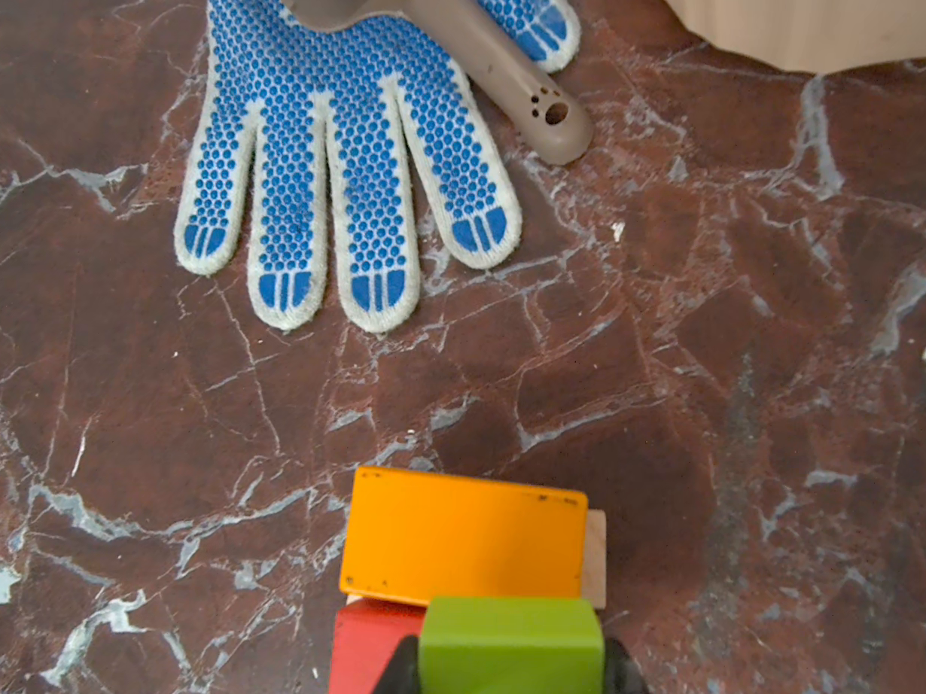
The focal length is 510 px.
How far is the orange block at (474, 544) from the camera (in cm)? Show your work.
Actual size ≈ 5.7 cm
Edge pixels: (347, 529), (582, 558)
Size in pixels = sqrt((582 - 347)^2 + (558 - 529)^2) = 237 px
Depth = focal length * actual size / size in pixels = 510 * 5.7 / 237 = 12.3 cm
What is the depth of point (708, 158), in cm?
17.8
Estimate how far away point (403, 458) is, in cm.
17.2
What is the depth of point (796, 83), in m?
0.179
